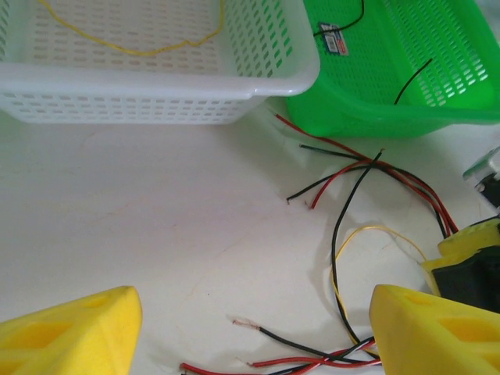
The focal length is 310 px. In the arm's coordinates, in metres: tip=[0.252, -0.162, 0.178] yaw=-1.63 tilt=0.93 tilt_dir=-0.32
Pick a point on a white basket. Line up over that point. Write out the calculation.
White basket: pixel (59, 77)
Going straight down, the gripper lands at: (186, 319)
Gap right in the picture ≈ -0.092 m
Gap up in the picture ≈ 0.116 m
Picture right, in the arm's axes = (cos(yaw), sin(yaw)) = (cos(-1.63), sin(-1.63)) = (-0.059, -0.998)
Picture up, in the arm's axes = (-sin(yaw), cos(yaw)) = (0.998, -0.059)
Move = gap right · picture right + gap up · picture up = -0.092 · (-0.059, -0.998) + 0.116 · (0.998, -0.059) = (0.121, 0.085) m
New position = tip + move = (0.252, -0.162) + (0.121, 0.085) = (0.373, -0.077) m
Length of the move = √(0.121² + 0.085²) = 0.148 m
Lined up to begin with (within 0.02 m)? 0.148 ≥ 0.02, so no
